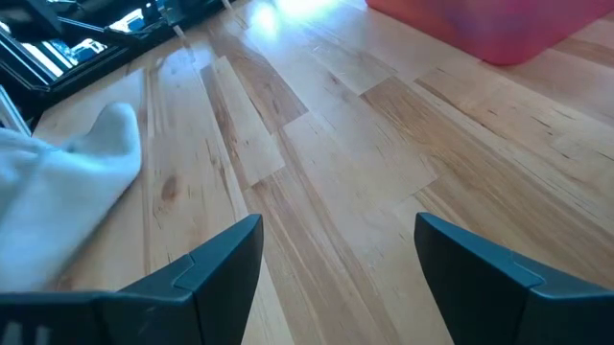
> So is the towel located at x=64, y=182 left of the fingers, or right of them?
left
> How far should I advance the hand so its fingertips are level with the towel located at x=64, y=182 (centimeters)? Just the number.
15.6
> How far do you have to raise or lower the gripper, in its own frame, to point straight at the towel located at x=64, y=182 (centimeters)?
down: 4.7
